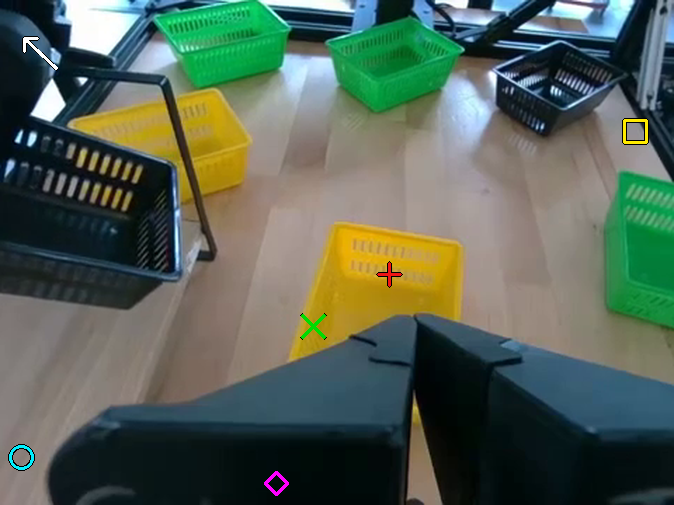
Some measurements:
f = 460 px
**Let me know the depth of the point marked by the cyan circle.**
around 28.1 cm

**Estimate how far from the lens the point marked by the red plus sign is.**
around 42.2 cm

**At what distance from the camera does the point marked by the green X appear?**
around 34.9 cm

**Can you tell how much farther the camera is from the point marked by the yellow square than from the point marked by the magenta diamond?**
around 56.9 cm

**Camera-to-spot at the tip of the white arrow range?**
around 19.7 cm

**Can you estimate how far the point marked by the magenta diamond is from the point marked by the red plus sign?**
around 38.8 cm

